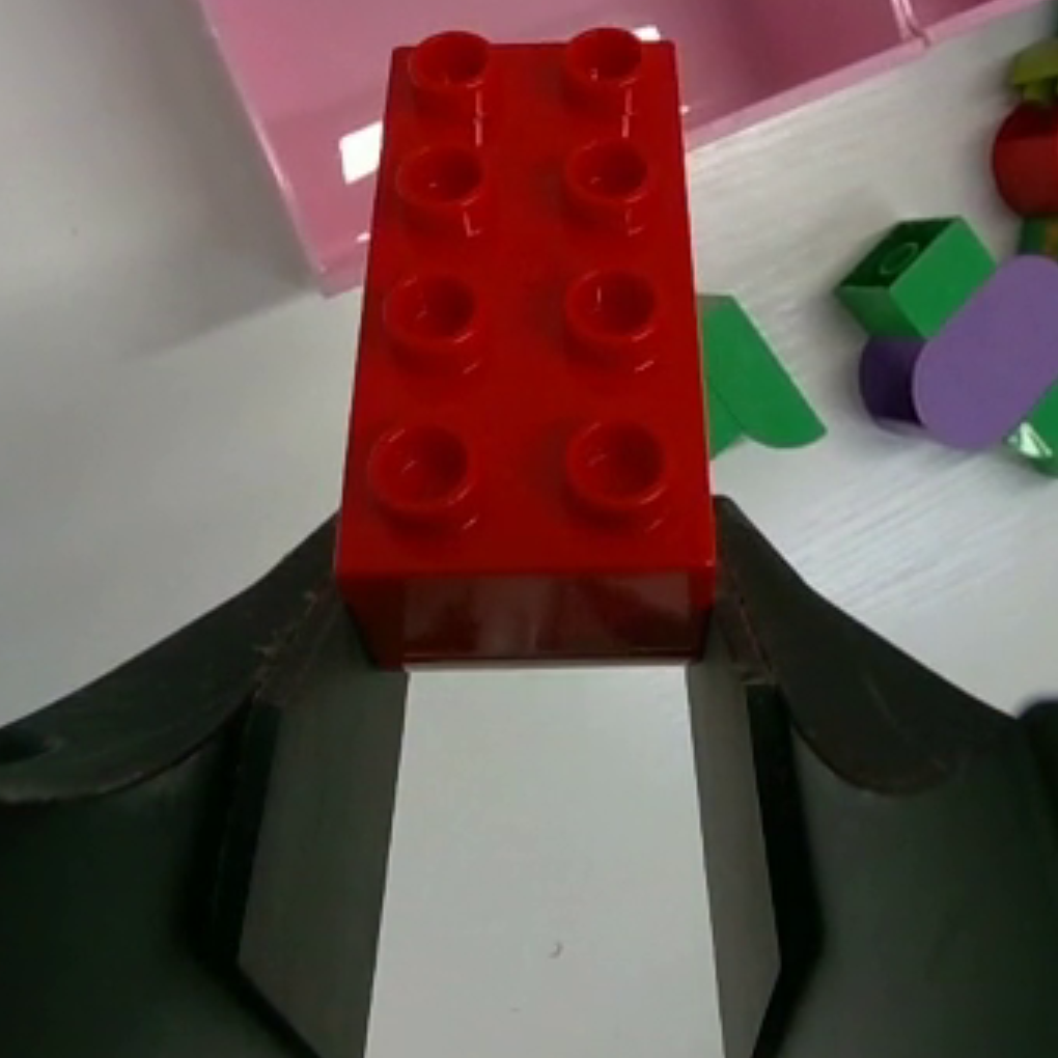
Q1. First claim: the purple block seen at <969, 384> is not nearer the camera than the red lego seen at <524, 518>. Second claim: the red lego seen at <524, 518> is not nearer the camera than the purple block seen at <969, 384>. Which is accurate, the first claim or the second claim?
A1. The first claim

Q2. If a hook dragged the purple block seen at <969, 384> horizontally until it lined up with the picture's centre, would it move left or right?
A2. Left

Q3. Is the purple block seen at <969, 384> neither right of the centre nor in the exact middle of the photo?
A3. No

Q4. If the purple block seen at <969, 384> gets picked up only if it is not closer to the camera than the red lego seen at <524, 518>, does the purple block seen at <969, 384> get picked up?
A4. Yes

